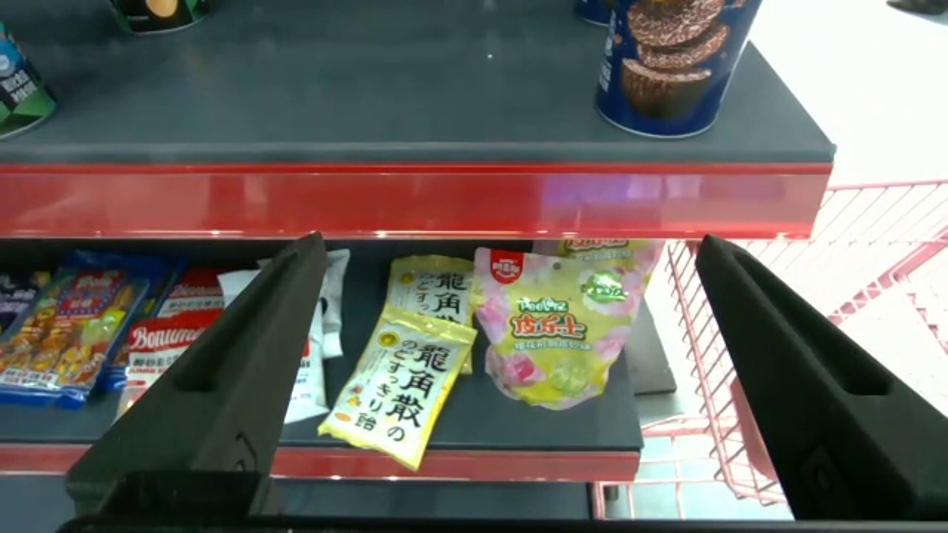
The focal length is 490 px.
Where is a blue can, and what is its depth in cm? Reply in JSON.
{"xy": [674, 61], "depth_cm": 21.8}
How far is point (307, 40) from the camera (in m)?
0.34
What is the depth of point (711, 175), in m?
0.24
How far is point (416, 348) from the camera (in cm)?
63.6
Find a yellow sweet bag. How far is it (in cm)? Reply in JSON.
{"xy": [408, 378], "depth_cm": 60.6}
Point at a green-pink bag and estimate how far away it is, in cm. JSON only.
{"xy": [562, 317], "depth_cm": 51.1}
